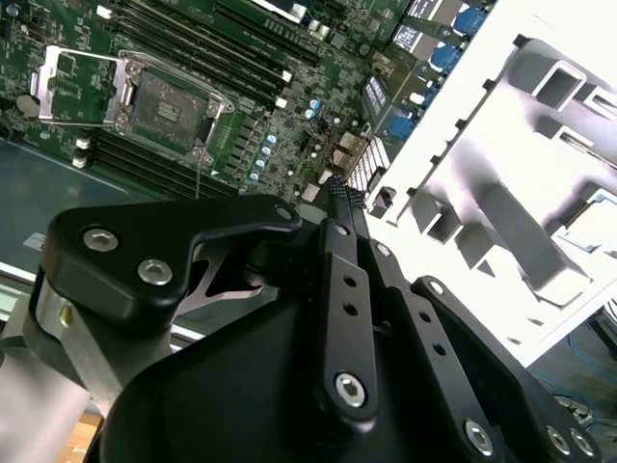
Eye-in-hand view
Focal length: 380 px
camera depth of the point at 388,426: 6.9 centimetres
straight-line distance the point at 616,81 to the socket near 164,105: 39.1 centimetres
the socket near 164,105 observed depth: 33.3 centimetres
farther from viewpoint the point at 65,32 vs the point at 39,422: the point at 39,422
